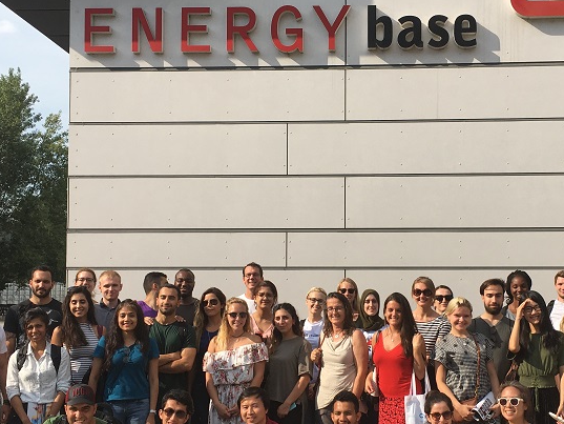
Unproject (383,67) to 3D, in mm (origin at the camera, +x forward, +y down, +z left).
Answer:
(10172, -1520, -1080)

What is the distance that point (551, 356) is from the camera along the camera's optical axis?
7011 mm

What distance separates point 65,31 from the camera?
1343cm

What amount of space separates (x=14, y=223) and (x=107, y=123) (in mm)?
42039

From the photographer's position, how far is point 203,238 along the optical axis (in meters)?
10.2

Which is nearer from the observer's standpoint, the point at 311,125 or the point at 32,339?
the point at 32,339

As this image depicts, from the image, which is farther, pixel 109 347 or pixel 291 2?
pixel 291 2

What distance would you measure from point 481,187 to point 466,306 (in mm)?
3132

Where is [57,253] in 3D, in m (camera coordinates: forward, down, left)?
(51.31, 2.18, 11.80)

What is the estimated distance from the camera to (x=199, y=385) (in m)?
7.56

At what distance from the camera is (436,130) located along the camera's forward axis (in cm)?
1003

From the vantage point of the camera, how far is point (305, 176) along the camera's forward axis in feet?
33.3

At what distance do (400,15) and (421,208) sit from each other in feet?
6.78

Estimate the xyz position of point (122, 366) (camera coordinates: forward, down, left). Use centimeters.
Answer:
(705, 113, 116)

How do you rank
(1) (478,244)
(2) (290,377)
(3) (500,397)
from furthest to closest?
1. (1) (478,244)
2. (2) (290,377)
3. (3) (500,397)

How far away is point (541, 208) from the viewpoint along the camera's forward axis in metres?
9.82

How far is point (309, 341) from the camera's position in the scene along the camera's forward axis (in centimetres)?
811

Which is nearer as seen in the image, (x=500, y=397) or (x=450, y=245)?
(x=500, y=397)

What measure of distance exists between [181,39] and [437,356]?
495cm

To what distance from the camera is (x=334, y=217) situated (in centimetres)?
1006

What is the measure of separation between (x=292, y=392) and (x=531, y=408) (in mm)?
1837

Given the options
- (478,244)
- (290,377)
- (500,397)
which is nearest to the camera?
(500,397)

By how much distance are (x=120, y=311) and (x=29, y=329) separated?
2.09ft
